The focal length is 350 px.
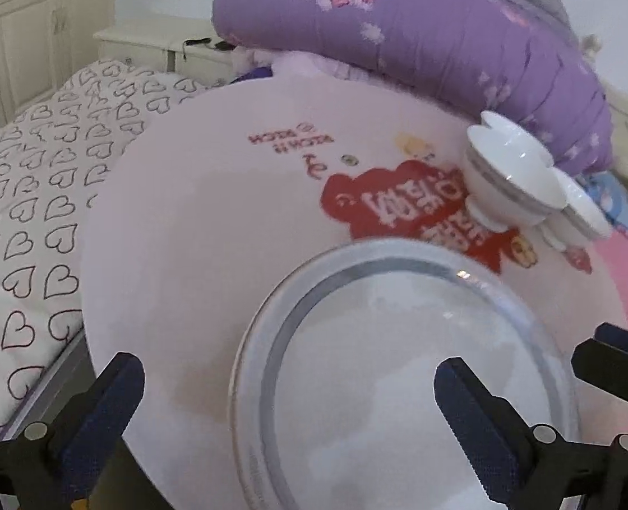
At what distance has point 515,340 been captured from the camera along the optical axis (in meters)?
0.22

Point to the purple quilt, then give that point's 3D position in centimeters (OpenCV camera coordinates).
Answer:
(426, 29), at (22.1, -42.6, 56.5)

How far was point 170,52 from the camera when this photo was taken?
3.524 ft

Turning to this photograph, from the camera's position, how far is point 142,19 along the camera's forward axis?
1.25 metres

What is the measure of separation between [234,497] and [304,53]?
2.536 feet

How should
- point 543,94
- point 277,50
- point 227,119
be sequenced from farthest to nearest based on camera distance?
point 277,50 > point 543,94 > point 227,119

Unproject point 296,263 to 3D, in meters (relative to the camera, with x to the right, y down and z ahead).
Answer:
(-0.012, 0.006, 0.247)

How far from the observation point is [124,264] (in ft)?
0.69

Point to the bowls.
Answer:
(516,180)

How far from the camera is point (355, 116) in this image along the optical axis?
1.365 feet

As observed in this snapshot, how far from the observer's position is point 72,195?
2.396 ft

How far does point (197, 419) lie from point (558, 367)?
0.23 m

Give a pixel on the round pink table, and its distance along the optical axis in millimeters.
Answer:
(196, 225), 246 millimeters

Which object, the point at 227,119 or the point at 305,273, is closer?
the point at 305,273

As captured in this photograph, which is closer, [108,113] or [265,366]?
[265,366]

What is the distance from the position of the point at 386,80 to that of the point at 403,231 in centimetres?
55.4

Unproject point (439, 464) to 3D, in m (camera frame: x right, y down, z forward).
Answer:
(0.071, 0.115, 0.166)

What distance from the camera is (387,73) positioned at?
67.0 cm

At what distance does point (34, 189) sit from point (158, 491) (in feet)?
2.96

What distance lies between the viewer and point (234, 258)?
237 millimetres
